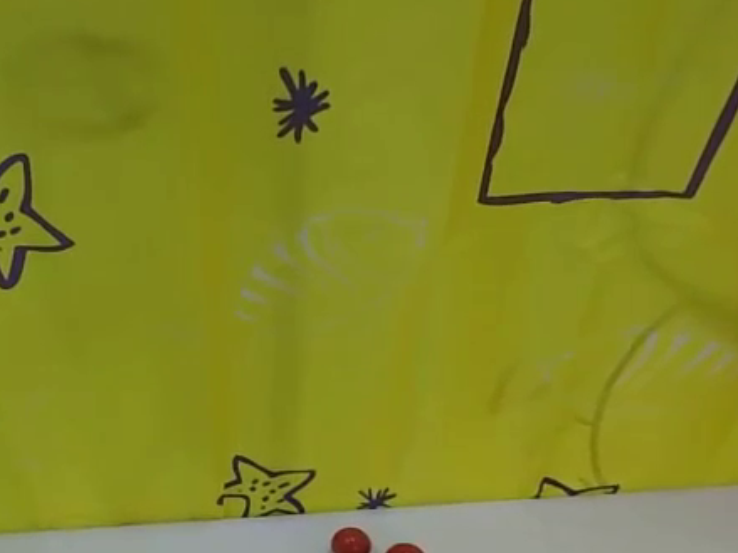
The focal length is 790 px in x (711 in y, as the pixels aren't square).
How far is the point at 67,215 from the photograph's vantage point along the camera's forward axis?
51.6 centimetres

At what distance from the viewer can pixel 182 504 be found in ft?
2.31

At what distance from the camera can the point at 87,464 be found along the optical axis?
0.65 metres

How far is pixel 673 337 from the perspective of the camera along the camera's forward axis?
71.8cm

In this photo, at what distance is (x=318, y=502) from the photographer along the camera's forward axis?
746mm

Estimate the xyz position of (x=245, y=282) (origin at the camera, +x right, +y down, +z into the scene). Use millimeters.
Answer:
(-88, 2, 592)

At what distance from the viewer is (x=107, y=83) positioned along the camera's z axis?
482 millimetres

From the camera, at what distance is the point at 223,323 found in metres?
0.61

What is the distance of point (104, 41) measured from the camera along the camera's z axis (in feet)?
1.53

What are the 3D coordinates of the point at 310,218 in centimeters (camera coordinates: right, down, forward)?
(-4.1, -4.5, 58.2)

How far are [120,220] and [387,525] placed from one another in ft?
1.33

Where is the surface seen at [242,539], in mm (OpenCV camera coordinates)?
(-107, 266, 705)

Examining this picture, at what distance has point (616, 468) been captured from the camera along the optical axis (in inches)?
31.11
